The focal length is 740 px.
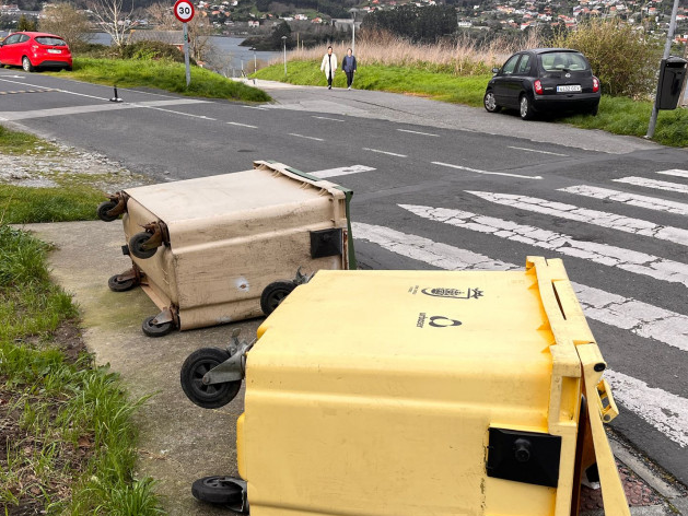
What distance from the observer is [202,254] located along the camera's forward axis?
4764 mm

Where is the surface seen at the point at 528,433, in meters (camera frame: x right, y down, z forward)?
(0.63, 0.59, 2.47)

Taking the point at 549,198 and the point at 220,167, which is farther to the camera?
the point at 220,167

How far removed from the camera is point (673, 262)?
22.0 ft

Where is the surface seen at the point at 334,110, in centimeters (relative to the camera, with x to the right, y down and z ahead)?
(-25, -394, 2009)

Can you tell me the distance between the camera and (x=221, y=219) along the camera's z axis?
4.80m

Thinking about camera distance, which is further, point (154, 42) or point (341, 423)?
point (154, 42)

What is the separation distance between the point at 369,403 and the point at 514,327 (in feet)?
2.22

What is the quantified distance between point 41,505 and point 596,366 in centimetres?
233

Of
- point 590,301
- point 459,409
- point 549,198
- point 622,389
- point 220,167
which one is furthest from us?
point 220,167

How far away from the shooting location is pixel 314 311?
3243 millimetres

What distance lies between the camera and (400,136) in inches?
595

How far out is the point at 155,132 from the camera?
15.4m

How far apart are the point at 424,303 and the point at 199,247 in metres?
1.98

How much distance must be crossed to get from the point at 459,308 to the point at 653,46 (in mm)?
19746

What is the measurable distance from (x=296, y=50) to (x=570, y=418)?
45135 mm

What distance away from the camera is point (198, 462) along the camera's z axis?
11.4 ft

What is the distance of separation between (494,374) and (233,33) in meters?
82.4

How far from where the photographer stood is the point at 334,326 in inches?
118

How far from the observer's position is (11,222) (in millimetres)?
7791

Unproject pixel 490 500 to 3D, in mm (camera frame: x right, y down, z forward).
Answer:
(522, 863, 2594)

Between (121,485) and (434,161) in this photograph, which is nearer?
(121,485)

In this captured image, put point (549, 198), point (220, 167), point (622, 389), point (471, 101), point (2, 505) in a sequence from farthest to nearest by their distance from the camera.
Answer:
point (471, 101)
point (220, 167)
point (549, 198)
point (622, 389)
point (2, 505)
